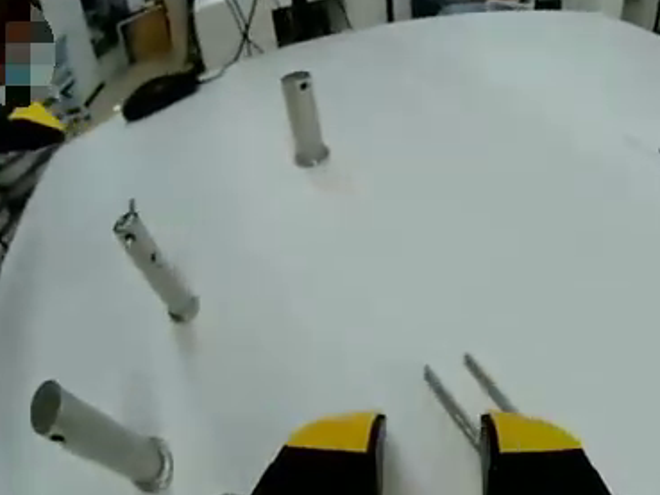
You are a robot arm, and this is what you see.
Do you think pixel column 97, row 265 or pixel column 222, row 395 is closer to the camera?
Pixel column 222, row 395

If you measured from the camera, would pixel column 151, row 281 or pixel column 174, row 2 be closer?
Pixel column 151, row 281

How far off is pixel column 517, row 136 from whoever took this picture?
About 25.0 cm

Does pixel column 338, row 295 sit beyond the 8 cm mark from the camera? Return a boolean.
True

